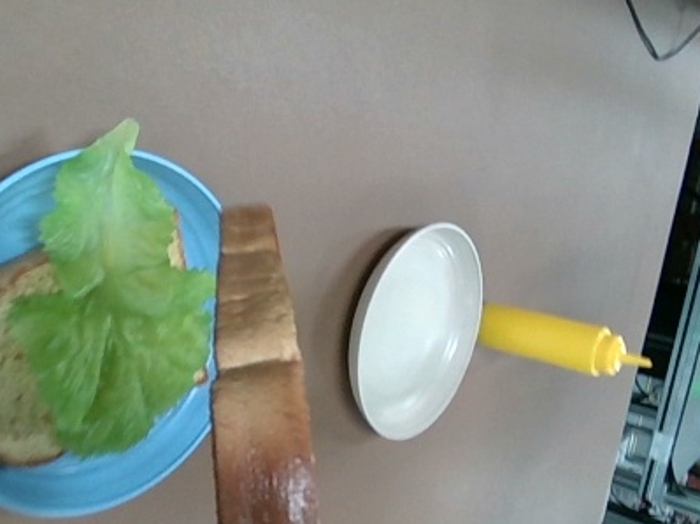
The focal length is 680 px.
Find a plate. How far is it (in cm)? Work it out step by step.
Location: (413, 335)
Edges: (380, 433), (449, 225)
Size in the image = sqrt((449 - 380)^2 + (433 - 225)^2) = 219 px
Real size ≈ 19.8 cm
Distance from the camera = focal length * real size / size in the image = 680 * 19.8 / 219 = 61.5 cm
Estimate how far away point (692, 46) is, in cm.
112.0
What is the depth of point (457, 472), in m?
0.813
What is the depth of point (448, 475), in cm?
79.4
